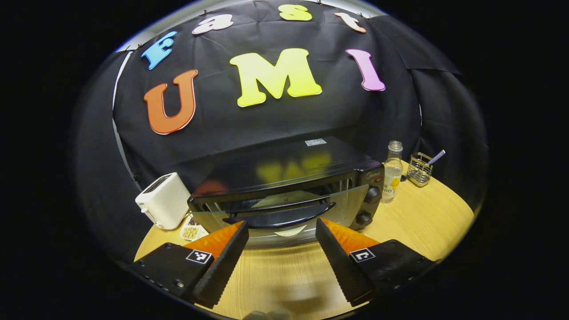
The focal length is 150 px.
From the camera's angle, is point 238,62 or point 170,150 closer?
point 238,62

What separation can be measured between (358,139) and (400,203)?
0.37 m

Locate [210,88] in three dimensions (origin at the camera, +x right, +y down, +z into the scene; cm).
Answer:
(-27.9, -32.8, 42.6)

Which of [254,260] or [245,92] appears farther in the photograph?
[245,92]

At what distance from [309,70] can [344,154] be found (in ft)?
1.47

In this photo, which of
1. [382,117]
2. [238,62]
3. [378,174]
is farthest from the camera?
[382,117]

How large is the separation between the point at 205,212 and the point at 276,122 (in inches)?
16.85

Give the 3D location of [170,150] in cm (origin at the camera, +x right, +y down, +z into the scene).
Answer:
(-47.5, -5.9, 45.5)

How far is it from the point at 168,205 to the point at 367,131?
83.4 centimetres

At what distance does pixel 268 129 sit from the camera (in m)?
0.51

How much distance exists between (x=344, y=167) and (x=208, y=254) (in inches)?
7.59

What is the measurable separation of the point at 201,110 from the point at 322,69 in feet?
1.69

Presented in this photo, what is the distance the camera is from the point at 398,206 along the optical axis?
10.57 inches

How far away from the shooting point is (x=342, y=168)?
18.6cm

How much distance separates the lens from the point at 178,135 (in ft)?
1.48

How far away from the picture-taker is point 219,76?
415 millimetres

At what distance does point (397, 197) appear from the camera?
296 millimetres

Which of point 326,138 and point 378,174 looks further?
point 326,138

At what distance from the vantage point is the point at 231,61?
0.40 m

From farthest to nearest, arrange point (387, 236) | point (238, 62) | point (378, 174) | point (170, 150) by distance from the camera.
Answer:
point (170, 150), point (238, 62), point (387, 236), point (378, 174)

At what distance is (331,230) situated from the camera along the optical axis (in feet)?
0.36

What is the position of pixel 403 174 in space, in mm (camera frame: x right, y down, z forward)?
(438, 48, 376)

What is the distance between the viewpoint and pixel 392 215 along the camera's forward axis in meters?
0.25
